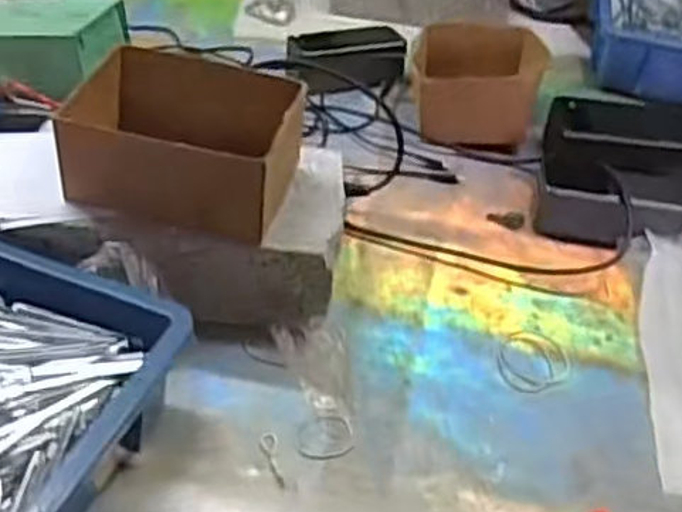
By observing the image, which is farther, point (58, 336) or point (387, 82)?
point (387, 82)

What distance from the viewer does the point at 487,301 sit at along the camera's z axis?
0.68m

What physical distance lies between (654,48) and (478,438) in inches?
21.57

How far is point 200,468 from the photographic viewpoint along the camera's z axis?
53.4cm

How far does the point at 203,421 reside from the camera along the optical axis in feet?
1.85

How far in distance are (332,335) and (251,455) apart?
0.11m

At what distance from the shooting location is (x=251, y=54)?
878 mm

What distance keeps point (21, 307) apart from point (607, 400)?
0.41m

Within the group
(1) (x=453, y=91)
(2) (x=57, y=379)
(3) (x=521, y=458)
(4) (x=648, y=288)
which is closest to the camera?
(2) (x=57, y=379)

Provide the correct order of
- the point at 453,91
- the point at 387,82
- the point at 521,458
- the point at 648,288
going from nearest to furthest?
1. the point at 521,458
2. the point at 648,288
3. the point at 453,91
4. the point at 387,82

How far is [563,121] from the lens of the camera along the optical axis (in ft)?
2.55

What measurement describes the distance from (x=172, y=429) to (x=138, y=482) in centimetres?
4.6

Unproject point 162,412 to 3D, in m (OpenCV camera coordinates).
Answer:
(-0.119, 0.104, 0.564)

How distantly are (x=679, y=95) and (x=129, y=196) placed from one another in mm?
642

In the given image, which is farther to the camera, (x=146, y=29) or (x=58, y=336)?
(x=146, y=29)

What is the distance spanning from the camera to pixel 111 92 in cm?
62.7

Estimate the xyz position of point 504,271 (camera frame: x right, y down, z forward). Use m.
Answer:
(0.137, 0.013, 0.718)

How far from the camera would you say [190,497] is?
1.647 ft

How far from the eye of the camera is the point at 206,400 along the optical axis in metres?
0.58

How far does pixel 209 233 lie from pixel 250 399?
0.387 feet

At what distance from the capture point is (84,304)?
0.55 m

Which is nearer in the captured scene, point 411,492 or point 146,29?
point 411,492

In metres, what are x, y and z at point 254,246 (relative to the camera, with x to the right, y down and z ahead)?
(-0.060, -0.007, 0.588)
